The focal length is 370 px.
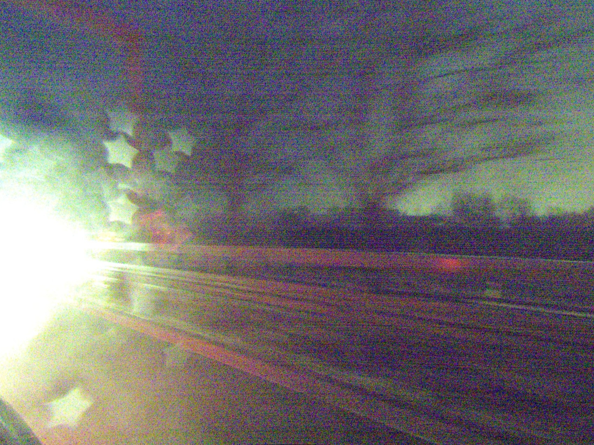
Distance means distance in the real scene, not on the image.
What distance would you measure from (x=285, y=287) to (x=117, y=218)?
507 inches

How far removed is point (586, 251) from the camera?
9.80ft

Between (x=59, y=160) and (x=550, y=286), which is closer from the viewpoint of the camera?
(x=550, y=286)

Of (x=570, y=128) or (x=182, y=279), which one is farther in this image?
(x=182, y=279)

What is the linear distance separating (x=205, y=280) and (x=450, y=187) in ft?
58.6

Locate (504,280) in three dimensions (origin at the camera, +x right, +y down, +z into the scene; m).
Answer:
(1.82, 0.49, 3.27)

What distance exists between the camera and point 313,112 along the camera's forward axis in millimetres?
1584

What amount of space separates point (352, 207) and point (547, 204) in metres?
6.77

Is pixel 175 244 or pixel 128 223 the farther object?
pixel 128 223

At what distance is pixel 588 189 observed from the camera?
10225mm

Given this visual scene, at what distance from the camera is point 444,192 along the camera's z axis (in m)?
14.1

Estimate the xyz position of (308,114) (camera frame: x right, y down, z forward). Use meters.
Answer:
(0.05, -0.45, 1.58)

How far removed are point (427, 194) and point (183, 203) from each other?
53.2 ft

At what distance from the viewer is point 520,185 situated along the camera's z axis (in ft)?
39.2

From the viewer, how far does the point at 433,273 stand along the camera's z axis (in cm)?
361

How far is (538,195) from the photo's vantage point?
11335 mm

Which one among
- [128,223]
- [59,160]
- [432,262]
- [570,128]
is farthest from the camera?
[59,160]

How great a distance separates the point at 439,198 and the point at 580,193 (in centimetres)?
468

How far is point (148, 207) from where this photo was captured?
10232 mm

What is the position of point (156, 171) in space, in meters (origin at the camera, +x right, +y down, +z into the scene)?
(-5.03, -1.79, 13.18)

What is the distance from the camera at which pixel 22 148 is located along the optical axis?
67.9 ft

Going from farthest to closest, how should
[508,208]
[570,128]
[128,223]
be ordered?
[508,208] → [128,223] → [570,128]

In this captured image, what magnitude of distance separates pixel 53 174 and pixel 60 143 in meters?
2.41
